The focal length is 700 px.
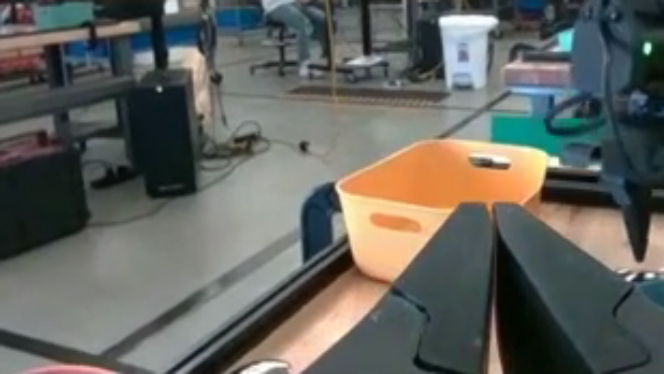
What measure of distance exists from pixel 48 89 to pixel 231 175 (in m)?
1.005

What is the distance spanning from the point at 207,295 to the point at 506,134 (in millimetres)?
1287

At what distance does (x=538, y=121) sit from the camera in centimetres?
174.6

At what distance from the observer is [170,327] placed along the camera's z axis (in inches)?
93.66

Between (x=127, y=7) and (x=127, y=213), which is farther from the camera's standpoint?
(x=127, y=7)

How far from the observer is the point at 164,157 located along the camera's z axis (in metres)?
3.722

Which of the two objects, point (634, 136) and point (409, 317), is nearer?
point (409, 317)

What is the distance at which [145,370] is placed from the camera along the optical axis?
7.056 feet

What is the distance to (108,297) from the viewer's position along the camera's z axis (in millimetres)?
2627

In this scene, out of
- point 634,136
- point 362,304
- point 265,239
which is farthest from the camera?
point 265,239

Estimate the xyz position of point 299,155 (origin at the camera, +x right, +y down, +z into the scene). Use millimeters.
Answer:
(-177, -192, 4210)

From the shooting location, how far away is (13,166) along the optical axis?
3.005 metres

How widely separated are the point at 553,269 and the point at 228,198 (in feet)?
11.615

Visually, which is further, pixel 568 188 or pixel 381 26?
pixel 381 26

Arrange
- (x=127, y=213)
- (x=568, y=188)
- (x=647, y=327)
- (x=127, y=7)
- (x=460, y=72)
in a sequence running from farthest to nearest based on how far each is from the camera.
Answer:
1. (x=460, y=72)
2. (x=127, y=7)
3. (x=127, y=213)
4. (x=568, y=188)
5. (x=647, y=327)

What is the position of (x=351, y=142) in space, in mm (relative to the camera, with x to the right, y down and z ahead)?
(134, -283, 4438)

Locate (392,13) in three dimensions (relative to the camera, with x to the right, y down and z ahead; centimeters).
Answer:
(54.2, -154.4, 609.8)

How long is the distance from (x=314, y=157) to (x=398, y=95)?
4.940 feet

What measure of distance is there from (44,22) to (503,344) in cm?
395.3

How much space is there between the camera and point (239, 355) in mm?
513

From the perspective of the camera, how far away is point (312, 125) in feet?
15.890

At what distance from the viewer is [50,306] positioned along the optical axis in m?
2.608

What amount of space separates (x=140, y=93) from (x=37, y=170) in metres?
0.740
